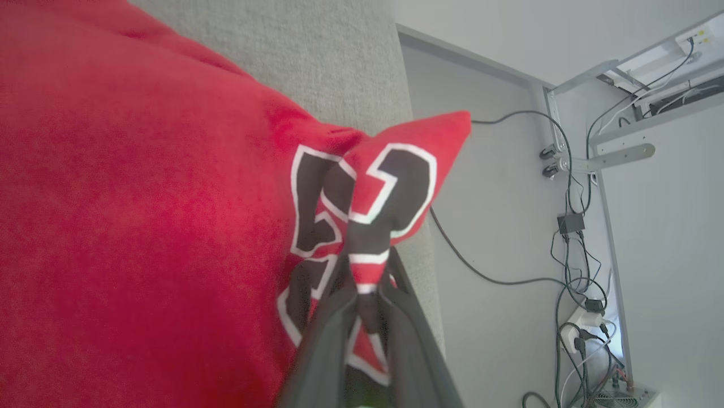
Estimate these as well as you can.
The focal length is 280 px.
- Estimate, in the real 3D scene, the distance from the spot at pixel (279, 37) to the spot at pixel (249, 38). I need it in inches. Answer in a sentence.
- Measured point to point, the spot at pixel (279, 37) and the spot at pixel (249, 38) are 0.8 inches apart.
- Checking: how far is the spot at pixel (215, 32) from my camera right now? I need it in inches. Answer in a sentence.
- The distance between the lens and the spot at pixel (215, 32) is 6.5 inches.
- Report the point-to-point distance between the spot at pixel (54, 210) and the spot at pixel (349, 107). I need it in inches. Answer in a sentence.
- A straight line from the spot at pixel (54, 210) to the spot at pixel (349, 107) would be 6.1 inches long.
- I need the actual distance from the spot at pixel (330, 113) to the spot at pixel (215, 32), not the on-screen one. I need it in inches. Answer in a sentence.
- The straight-line distance between the spot at pixel (330, 113) and the spot at pixel (215, 32) is 3.3 inches.
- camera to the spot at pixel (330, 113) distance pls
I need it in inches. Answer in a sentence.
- From where the picture was taken, the spot at pixel (330, 113) is about 7.3 inches away.
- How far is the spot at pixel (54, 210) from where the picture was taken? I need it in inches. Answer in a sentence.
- The spot at pixel (54, 210) sits 3.9 inches from the camera.
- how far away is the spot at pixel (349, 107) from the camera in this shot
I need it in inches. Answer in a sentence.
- From where the picture was taken, the spot at pixel (349, 107) is about 7.4 inches away.
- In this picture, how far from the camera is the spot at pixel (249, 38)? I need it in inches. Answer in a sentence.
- The spot at pixel (249, 38) lies at roughly 6.9 inches from the camera.
